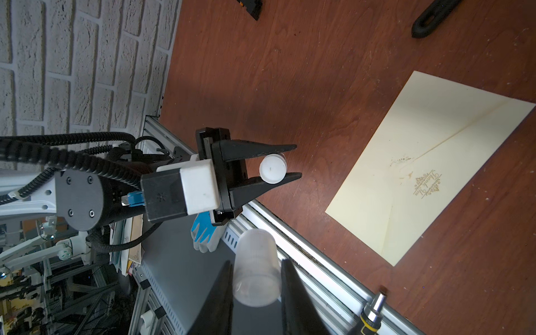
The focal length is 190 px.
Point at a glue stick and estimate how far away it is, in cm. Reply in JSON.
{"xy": [272, 169], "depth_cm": 18.0}
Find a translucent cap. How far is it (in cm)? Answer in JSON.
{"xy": [255, 278], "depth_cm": 8.4}
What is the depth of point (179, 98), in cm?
54.9
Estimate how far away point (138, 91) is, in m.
0.614
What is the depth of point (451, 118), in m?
0.224
